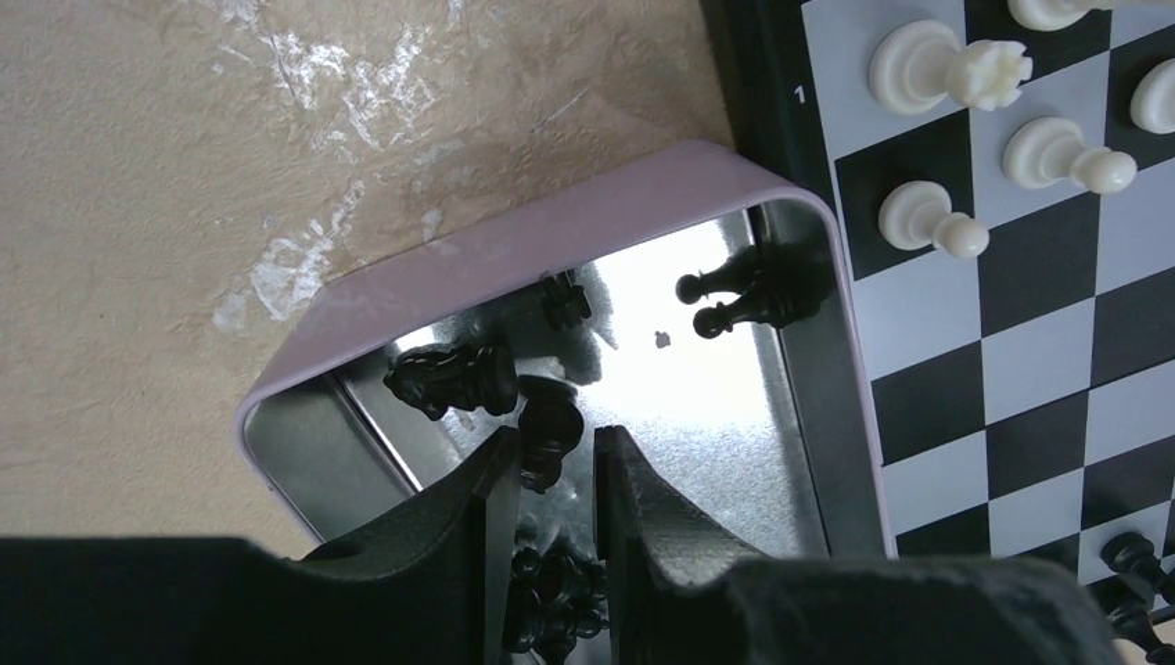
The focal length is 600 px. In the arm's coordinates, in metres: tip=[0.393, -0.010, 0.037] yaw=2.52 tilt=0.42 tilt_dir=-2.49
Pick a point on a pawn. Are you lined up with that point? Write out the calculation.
Pawn: at (1050, 155)
Spot straight below the gripper: (561, 413)
Error right in the picture ≈ 0.107 m
Error up in the picture ≈ 0.068 m
Picture right, in the arm's axes = (cos(yaw), sin(yaw)) = (cos(2.52), sin(2.52)) = (-0.813, 0.582)
Picture up, in the arm's axes = (-sin(yaw), cos(yaw)) = (-0.582, -0.813)
Move = error right * picture right + error up * picture up = 0.107 * (-0.813, 0.582) + 0.068 * (-0.582, -0.813) = (-0.127, 0.007) m
Goal = tip + move = (0.393, -0.010) + (-0.127, 0.007) = (0.266, -0.003) m
Length of the move = sqrt((-0.127)^2 + 0.007^2) = 0.127 m
Lined up (within 0.02 m)? 0.127 >= 0.02, so no
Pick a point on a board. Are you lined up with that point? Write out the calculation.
Board: at (1017, 340)
Spot straight below the gripper: (561, 413)
Error right in the picture ≈ 0.123 m
Error up in the picture ≈ 0.018 m
Picture right, in the arm's axes = (cos(yaw), sin(yaw)) = (cos(2.52), sin(2.52)) = (-0.813, 0.582)
Picture up, in the arm's axes = (-sin(yaw), cos(yaw)) = (-0.582, -0.813)
Move = error right * picture right + error up * picture up = 0.123 * (-0.813, 0.582) + 0.018 * (-0.582, -0.813) = (-0.110, 0.057) m
Goal = tip + move = (0.393, -0.010) + (-0.110, 0.057) = (0.283, 0.047) m
Length of the move = sqrt((-0.110)^2 + 0.057^2) = 0.124 m
Lined up (within 0.02 m)? 0.124 >= 0.02, so no
